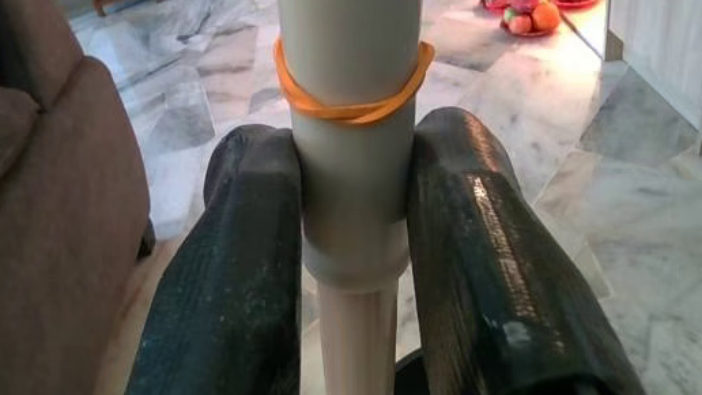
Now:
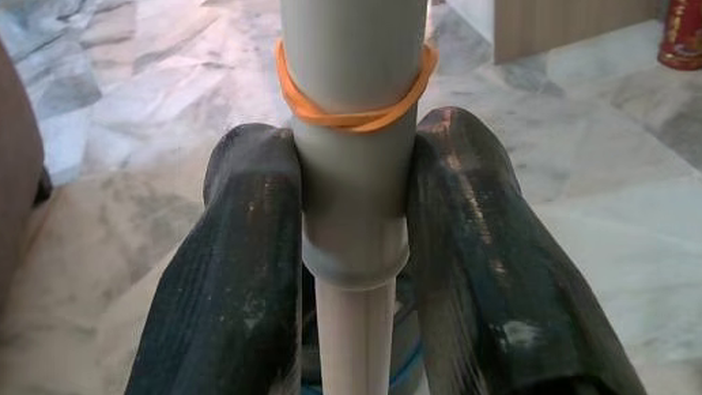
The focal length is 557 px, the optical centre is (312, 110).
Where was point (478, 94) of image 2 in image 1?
[676, 196]
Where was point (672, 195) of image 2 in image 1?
out of view
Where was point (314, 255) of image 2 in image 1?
on the gripper
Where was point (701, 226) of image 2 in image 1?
out of view
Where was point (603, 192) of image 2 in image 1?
out of view
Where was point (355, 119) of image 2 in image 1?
moved
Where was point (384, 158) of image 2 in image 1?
on the gripper
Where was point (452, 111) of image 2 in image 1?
on the gripper
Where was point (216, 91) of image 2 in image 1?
hidden
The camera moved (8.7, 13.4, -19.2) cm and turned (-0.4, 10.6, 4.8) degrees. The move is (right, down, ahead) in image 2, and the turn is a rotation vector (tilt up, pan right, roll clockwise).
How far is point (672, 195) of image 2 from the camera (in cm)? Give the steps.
Same point in image 1: out of view, so can't triangulate
Depth ≈ 96.1 cm
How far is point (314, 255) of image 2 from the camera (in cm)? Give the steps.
Same point in image 1: it moves with the camera, so can't triangulate
Depth ≈ 10.5 cm
